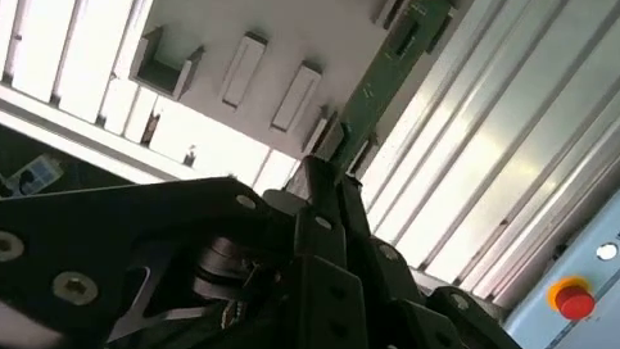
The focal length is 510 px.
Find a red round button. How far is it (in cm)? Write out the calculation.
Position in the image: (574, 302)
Opposite edges: (567, 286), (583, 317)
Size in the image = sqrt((583 - 567)^2 + (317 - 286)^2) = 35 px
Actual size: about 3.0 cm
Distance from the camera = focal length * actual size / size in the image = 510 * 3.0 / 35 = 43.7 cm
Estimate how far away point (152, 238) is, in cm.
9.2
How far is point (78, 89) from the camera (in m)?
0.412
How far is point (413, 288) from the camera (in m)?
0.118
